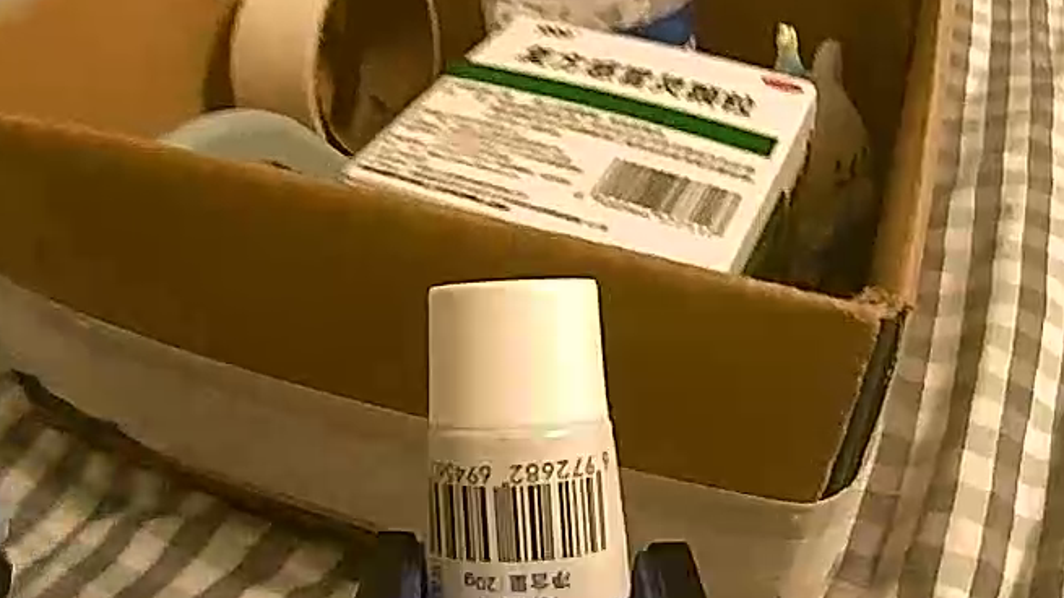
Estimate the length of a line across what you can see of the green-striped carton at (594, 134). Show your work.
Real size ~ 8.0 cm
Opposite edges: (421, 93), (793, 182)
Apparent size = sqrt((793 - 421)**2 + (182 - 93)**2) = 382 px
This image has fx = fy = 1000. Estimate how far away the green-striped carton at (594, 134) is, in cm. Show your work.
Distance from the camera = focal length * real size / apparent size = 1000 * 8.0 / 382 = 20.9 cm
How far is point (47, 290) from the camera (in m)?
0.205
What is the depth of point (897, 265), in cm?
14.8
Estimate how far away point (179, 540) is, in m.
0.238
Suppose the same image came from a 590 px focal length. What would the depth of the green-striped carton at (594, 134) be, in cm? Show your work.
Distance from the camera = focal length * real size / apparent size = 590 * 8.0 / 382 = 12.4 cm
